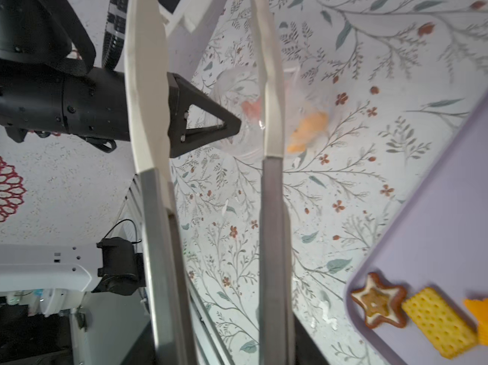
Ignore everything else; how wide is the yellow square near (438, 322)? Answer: about 3.2 centimetres
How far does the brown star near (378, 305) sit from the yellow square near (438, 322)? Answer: about 4.5 centimetres
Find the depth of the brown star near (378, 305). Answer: about 24.6 centimetres
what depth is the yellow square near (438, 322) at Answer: about 22.0 centimetres
